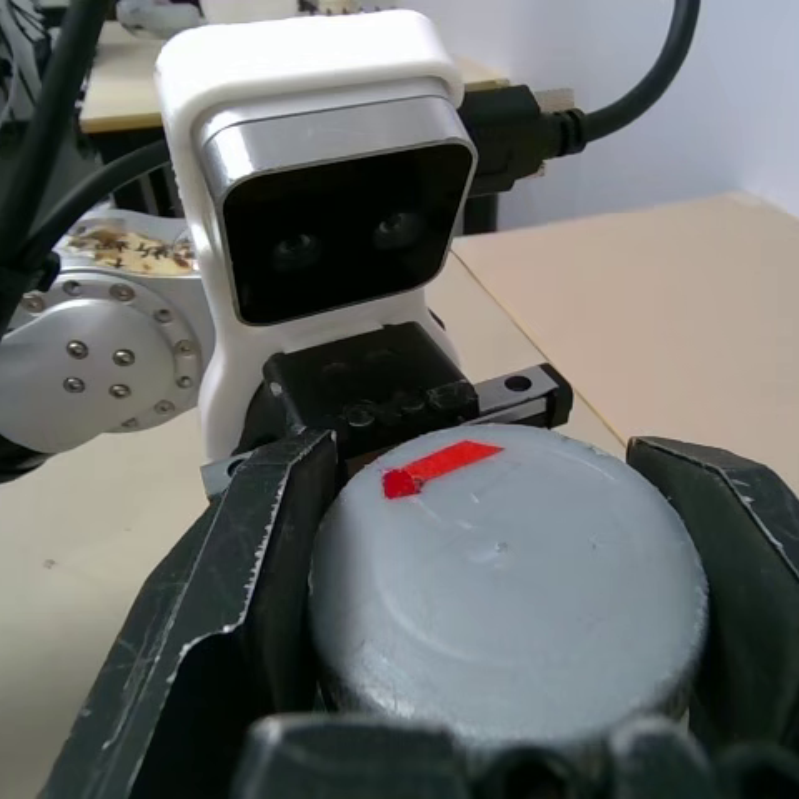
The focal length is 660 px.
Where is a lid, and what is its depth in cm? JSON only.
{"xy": [505, 583], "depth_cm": 7.3}
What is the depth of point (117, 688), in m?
0.057
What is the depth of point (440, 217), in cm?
12.0
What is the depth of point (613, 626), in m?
0.068
